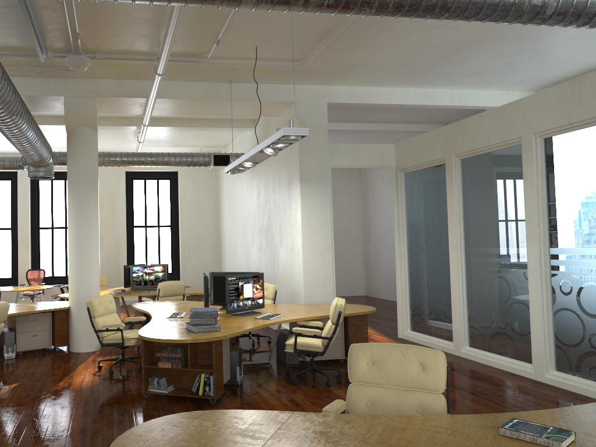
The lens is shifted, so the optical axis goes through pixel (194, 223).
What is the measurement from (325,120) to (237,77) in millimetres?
1740

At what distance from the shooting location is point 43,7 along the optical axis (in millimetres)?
5866

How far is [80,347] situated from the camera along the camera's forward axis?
8.41 meters

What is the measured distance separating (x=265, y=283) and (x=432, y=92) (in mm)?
4605

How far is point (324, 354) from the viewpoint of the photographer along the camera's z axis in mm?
6073

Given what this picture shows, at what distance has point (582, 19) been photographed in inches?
158

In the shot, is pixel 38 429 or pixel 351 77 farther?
pixel 351 77

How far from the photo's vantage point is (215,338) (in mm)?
5391

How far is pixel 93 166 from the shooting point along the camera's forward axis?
865 centimetres

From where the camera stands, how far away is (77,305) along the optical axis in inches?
333

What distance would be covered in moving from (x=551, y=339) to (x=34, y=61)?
7.64m

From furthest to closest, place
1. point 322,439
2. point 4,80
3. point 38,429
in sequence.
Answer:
1. point 4,80
2. point 38,429
3. point 322,439

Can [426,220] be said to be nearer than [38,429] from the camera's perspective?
No

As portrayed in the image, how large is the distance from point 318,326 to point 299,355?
0.88m

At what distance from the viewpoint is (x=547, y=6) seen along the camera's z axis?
3.89m

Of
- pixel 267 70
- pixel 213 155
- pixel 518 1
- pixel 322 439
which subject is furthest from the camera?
pixel 213 155

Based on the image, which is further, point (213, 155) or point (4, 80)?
point (213, 155)

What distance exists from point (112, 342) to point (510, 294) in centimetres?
522

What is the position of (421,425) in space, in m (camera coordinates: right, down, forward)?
(1.18, 1.05, 2.68)

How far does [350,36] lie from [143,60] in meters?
2.88

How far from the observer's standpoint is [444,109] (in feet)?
35.5

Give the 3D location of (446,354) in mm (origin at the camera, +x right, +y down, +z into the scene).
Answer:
(3730, 1944, 7646)

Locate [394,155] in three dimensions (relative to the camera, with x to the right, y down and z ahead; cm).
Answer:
(354, -121, 915)
